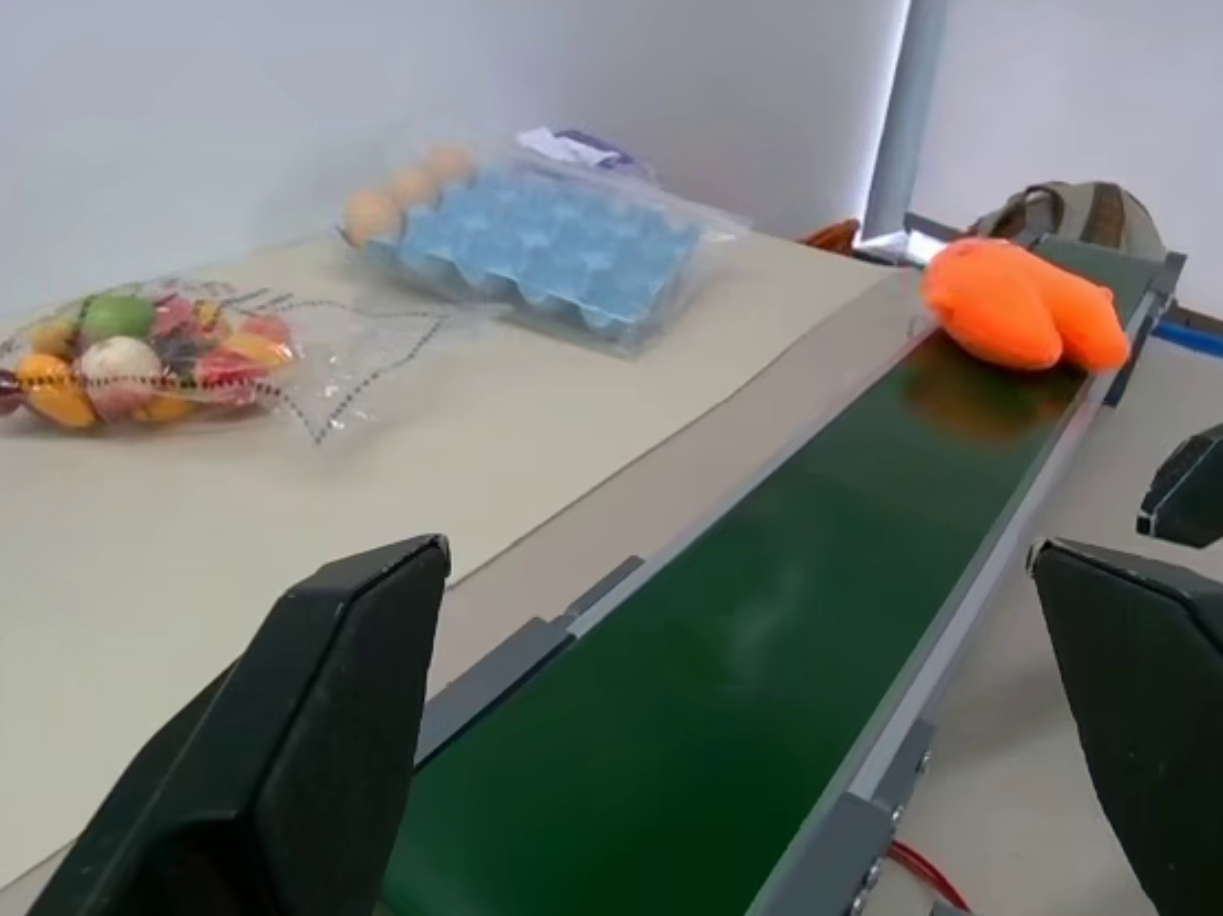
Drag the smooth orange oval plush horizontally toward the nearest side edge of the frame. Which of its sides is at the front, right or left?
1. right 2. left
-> 1.
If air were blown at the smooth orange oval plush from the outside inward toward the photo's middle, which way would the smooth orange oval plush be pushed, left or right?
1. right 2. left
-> 2.
